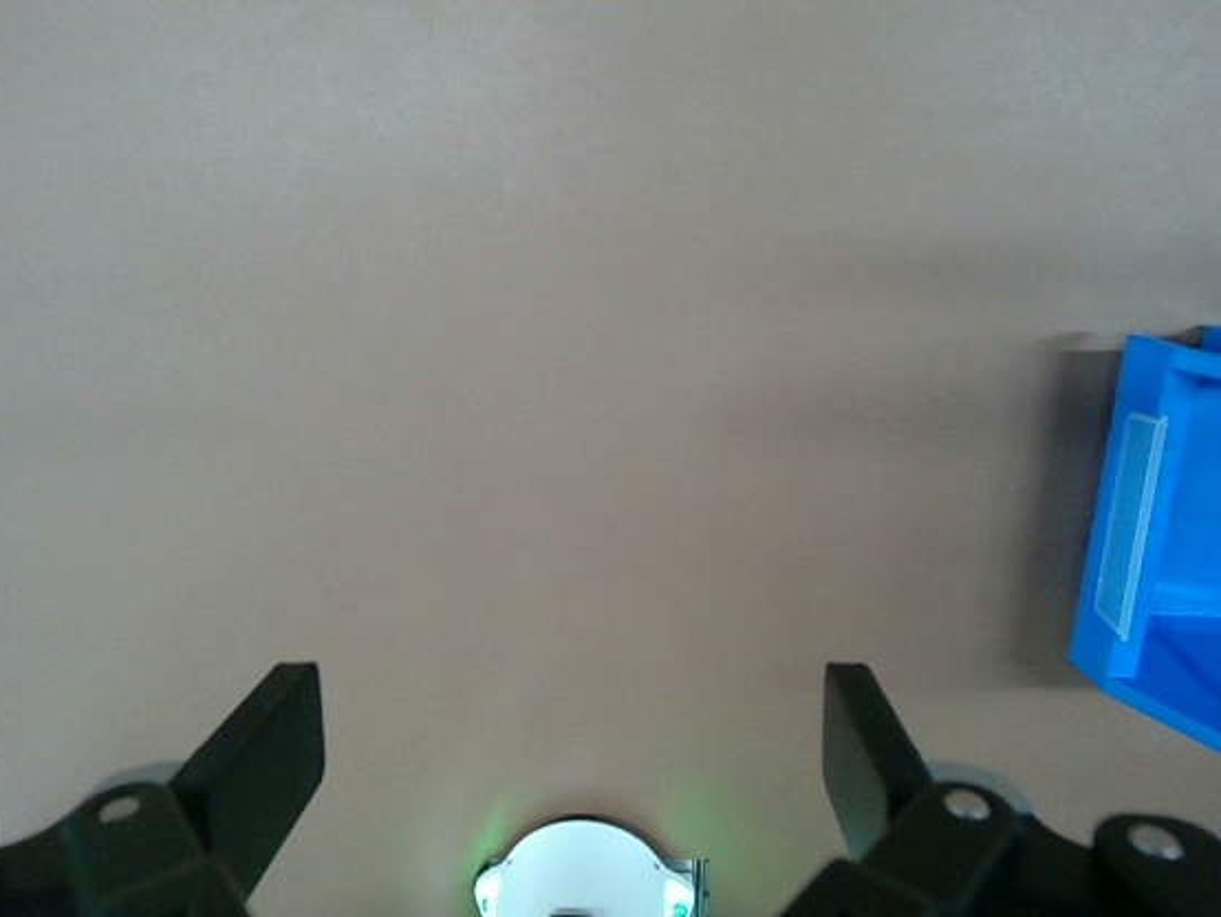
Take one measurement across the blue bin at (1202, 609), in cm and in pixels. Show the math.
Real size: about 24.6 cm
Edge pixels: (1198, 347), (1198, 737)
Size in the image = 737 - 347 = 390 px
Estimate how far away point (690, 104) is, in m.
0.561
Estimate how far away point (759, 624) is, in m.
0.661
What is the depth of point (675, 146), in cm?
56.9
